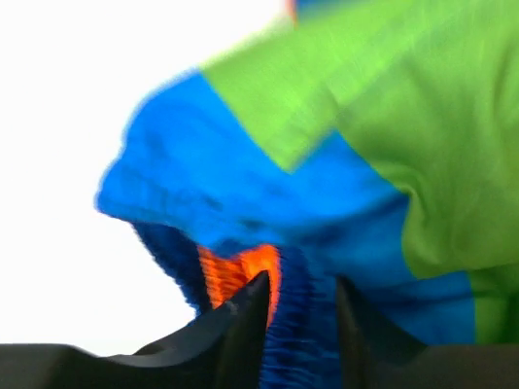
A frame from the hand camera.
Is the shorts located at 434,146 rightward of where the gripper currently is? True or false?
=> True.
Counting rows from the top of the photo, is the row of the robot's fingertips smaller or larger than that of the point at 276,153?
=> Larger.
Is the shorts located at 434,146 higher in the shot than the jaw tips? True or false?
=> True.
